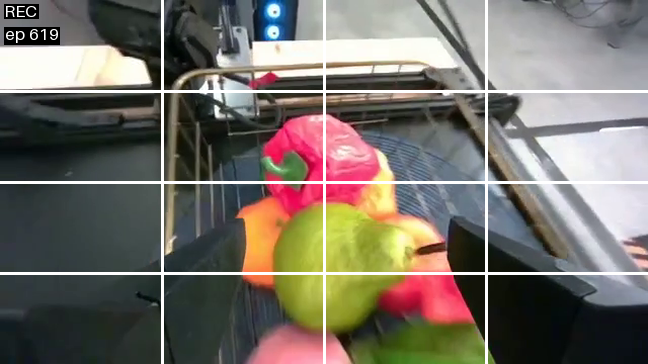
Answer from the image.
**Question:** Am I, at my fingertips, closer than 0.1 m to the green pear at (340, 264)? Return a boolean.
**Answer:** true

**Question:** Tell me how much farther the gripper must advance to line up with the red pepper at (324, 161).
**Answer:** 0.090 m

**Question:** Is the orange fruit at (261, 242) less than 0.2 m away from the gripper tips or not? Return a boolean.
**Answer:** true

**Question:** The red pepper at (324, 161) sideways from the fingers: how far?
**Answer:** 0.009 m to the left

